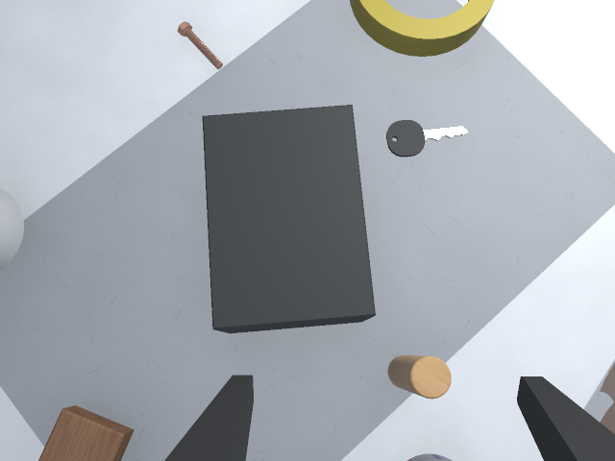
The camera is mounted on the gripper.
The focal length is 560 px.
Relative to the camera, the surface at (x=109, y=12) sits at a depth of 422 mm.
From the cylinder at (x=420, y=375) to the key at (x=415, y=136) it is 180 mm.
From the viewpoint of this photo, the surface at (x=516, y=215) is 390 mm away.
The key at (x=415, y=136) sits 398 mm from the camera.
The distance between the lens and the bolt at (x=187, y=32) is 410 mm.
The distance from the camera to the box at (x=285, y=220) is 312 mm.
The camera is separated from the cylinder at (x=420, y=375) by 289 mm.
